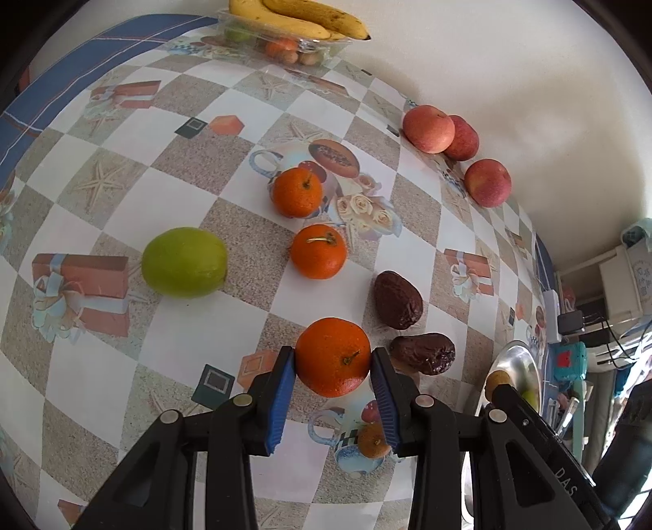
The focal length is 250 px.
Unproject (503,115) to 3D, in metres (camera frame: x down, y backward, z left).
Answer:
(-0.319, -0.300, -0.323)

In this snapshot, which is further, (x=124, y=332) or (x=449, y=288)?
(x=449, y=288)

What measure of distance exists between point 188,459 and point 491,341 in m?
0.319

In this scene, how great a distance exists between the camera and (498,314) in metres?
0.277

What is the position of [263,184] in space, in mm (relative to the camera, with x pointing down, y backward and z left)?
(-79, -176, 51)

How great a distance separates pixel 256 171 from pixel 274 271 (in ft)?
0.276

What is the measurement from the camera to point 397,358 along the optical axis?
0.180 meters

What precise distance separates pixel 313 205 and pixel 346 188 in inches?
2.34

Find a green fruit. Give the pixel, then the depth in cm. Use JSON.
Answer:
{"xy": [184, 263], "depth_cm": 10.8}

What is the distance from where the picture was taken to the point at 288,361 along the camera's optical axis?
0.103 m

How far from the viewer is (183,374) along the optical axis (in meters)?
0.120

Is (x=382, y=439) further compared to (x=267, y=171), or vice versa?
(x=267, y=171)

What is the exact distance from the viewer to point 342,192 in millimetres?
206

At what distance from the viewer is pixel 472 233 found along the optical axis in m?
0.280

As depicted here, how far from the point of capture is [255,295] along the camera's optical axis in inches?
6.05

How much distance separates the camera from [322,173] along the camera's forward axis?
20.2 cm

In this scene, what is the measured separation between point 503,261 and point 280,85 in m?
0.379
